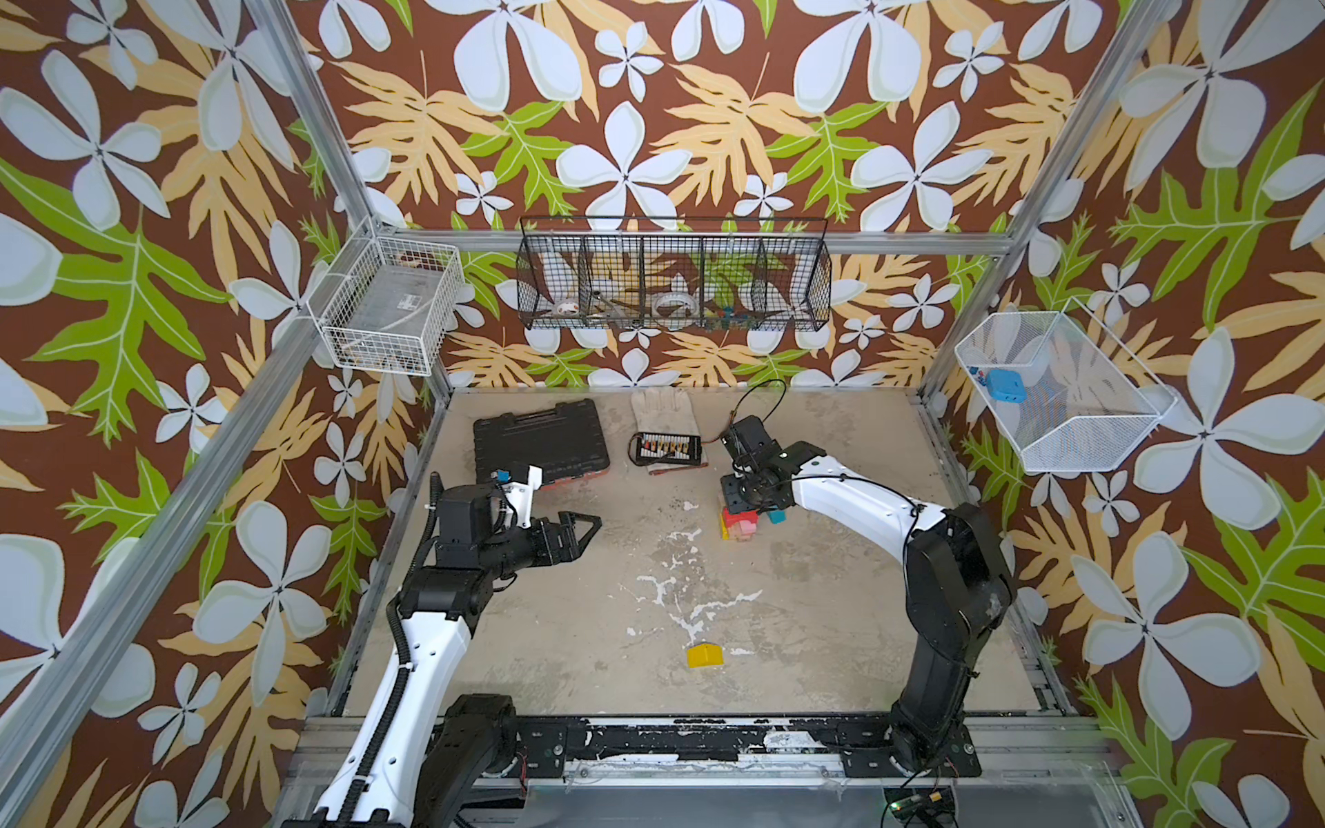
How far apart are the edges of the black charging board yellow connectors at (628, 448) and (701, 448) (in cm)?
15.7
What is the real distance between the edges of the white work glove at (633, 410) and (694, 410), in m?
0.141
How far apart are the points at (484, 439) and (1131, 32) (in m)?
1.227
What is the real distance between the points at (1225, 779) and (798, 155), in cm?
101.0
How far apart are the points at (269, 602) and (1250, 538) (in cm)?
121.8
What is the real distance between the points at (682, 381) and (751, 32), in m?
0.700
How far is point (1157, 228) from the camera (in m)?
0.681
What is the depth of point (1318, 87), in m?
0.515
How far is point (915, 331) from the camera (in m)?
1.128
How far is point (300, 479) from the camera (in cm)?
76.3
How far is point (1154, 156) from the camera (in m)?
0.695
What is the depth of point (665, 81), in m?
0.758
